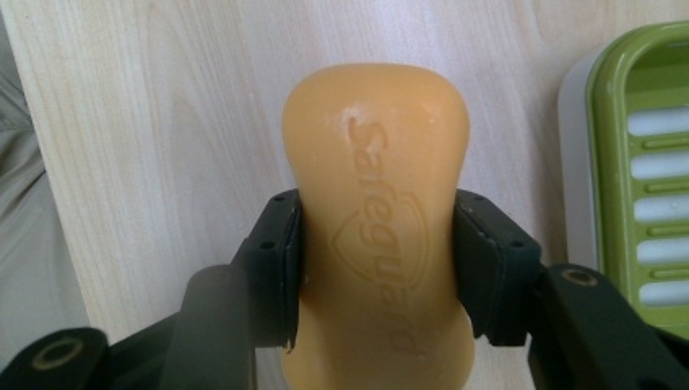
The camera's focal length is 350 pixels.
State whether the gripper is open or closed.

The gripper is partly open, with its fingers closed around an object.

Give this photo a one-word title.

Soap

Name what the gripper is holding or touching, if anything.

The gripper is holding an orange bar of Safeguard soap.

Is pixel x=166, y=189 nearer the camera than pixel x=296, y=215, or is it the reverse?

pixel x=296, y=215

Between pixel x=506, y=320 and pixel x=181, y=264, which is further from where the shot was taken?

pixel x=181, y=264

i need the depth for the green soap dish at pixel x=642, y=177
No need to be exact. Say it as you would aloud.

fourteen centimetres

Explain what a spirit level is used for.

A spirit level is used to check whether a surface is perfectly horizontal or vertical.

